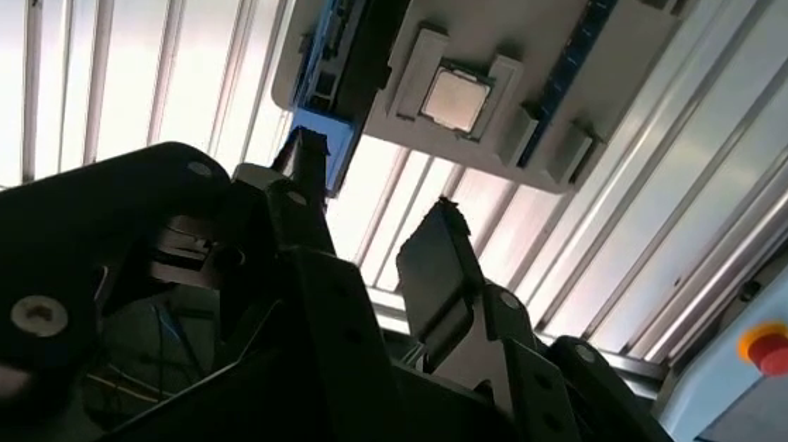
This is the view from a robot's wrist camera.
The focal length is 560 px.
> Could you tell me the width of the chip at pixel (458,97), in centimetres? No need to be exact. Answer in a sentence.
The span of the chip at pixel (458,97) from edge to edge is 3 centimetres.
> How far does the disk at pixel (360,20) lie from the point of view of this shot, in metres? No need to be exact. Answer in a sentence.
In camera coordinates, the disk at pixel (360,20) has a depth of 0.18 metres.
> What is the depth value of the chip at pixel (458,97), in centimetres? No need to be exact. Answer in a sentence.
The camera sees the chip at pixel (458,97) at a depth of 33 centimetres.
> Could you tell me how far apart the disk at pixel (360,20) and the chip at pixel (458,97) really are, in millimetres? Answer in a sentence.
A straight line from the disk at pixel (360,20) to the chip at pixel (458,97) would be 168 millimetres long.
